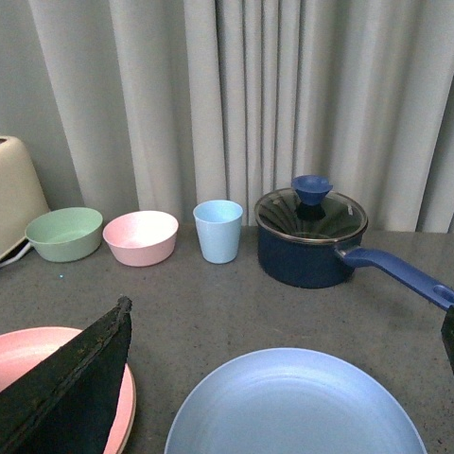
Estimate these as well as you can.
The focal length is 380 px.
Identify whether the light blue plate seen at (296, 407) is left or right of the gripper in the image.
right
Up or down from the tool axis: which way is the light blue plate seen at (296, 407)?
down
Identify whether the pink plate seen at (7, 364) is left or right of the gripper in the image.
left
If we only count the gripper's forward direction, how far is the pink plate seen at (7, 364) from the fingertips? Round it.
approx. 20 centimetres
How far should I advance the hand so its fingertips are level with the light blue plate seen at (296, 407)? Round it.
approx. 16 centimetres
